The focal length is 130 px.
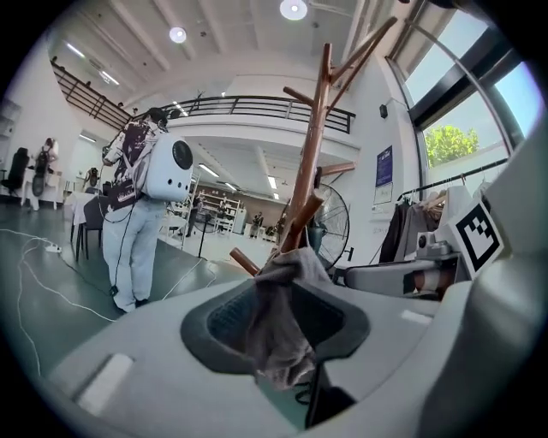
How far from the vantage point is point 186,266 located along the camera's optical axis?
1.912 m

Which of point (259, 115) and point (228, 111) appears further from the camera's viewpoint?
point (228, 111)

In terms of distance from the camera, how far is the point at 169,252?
84.56 inches

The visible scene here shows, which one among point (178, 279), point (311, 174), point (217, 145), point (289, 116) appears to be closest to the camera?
point (311, 174)

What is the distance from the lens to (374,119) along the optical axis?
1380 millimetres

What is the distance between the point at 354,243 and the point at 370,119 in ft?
6.647

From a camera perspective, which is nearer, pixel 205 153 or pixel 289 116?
pixel 289 116

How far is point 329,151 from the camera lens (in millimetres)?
1984

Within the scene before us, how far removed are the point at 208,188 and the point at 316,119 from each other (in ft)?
19.017

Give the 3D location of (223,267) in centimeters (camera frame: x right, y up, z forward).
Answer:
(-105.1, -103.6, 250.0)

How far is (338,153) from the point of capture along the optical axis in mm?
1968

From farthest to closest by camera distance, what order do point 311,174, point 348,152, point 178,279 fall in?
point 348,152 > point 178,279 > point 311,174

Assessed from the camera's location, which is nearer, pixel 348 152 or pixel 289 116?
pixel 348 152

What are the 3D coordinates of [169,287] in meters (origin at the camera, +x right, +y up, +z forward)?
(-1.295, -0.862, 1.232)

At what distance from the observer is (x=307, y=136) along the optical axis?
218mm

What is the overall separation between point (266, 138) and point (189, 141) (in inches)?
81.76

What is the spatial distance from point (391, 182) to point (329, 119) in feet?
6.717

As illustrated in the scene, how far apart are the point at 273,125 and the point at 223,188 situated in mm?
3761

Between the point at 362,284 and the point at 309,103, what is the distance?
34.5cm

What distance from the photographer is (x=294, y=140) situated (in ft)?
6.667

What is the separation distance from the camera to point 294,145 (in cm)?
203.6

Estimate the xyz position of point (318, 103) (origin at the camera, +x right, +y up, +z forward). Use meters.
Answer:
(0.097, 0.244, 0.214)

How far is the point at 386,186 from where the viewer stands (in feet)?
3.677
